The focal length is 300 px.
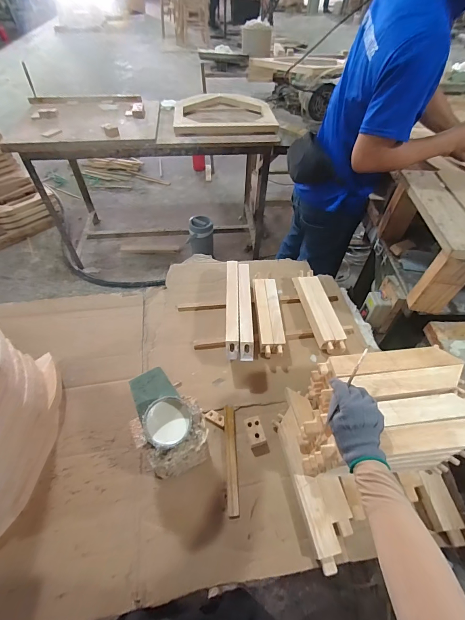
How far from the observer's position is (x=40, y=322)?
0.840 meters

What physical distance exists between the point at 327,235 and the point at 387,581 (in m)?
1.028

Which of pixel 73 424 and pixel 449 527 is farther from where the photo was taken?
pixel 73 424

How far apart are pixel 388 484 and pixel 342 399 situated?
122 mm

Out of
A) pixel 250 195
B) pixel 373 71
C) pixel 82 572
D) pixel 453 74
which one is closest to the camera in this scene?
pixel 82 572

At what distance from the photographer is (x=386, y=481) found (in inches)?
15.82

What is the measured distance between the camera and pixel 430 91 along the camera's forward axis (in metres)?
0.754

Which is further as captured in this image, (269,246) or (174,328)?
(269,246)

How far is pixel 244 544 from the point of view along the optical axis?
1.833 ft

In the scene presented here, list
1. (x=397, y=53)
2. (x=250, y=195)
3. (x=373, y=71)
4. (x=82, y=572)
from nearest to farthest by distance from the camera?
(x=82, y=572)
(x=397, y=53)
(x=373, y=71)
(x=250, y=195)

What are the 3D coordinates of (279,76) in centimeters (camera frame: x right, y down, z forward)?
(35.7, -175.9, 225.5)

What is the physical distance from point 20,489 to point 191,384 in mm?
395

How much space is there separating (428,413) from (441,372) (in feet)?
0.330

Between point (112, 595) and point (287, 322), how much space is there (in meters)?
0.689

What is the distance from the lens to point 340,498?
583 millimetres

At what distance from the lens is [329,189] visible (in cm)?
108.5

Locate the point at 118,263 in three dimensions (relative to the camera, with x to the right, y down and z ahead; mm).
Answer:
(-813, -331, 2129)

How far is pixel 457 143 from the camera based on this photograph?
0.840m

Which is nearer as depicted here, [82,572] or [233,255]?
[82,572]

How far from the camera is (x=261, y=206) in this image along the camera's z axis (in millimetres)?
1819

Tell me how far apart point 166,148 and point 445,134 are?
4.039 ft

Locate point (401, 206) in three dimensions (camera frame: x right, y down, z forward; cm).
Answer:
(49.9, -30.4, 88.3)

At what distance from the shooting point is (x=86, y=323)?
0.865m
